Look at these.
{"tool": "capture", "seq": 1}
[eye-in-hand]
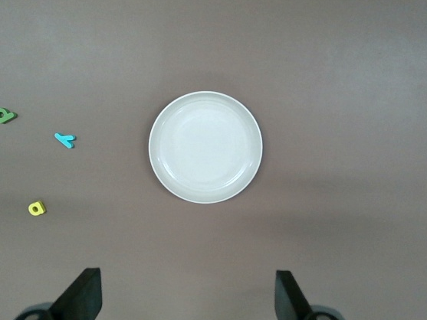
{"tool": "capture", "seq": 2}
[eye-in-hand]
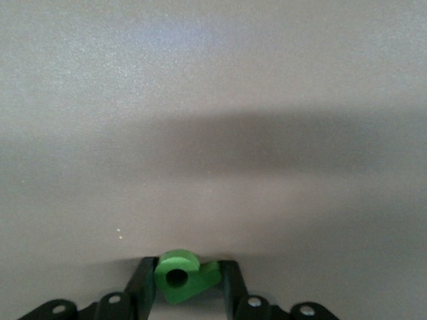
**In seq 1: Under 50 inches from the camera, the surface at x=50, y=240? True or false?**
True

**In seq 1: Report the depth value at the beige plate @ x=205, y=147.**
21.3 inches

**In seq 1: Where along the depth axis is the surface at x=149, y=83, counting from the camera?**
20.4 inches

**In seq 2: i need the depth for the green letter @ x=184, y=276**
6.0 inches

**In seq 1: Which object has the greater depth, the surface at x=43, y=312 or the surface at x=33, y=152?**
The surface at x=33, y=152

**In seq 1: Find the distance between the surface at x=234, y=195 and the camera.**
22.1 inches

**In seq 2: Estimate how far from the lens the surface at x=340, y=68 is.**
5.3 inches

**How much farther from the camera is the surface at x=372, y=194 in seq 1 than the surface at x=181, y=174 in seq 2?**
16.8 inches

